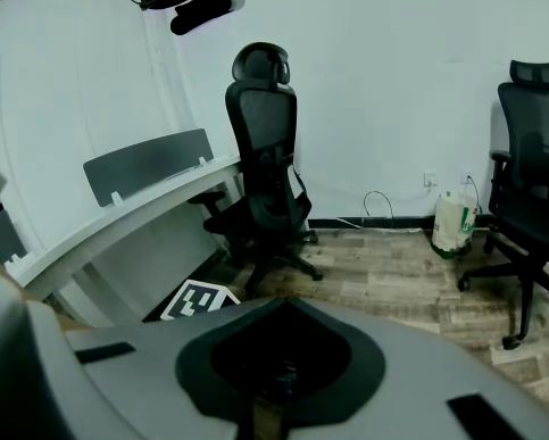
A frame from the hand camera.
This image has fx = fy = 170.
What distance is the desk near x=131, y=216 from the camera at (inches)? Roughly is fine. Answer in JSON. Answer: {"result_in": 14}
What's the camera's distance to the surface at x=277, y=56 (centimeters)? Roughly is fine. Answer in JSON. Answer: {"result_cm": 52}
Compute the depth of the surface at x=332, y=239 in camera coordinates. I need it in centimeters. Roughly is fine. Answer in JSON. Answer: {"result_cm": 122}
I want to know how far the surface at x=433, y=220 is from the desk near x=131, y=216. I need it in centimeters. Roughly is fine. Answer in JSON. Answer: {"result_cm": 153}
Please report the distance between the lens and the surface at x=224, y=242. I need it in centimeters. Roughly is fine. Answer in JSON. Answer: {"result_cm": 132}
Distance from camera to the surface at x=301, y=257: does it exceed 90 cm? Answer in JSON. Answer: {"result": true}
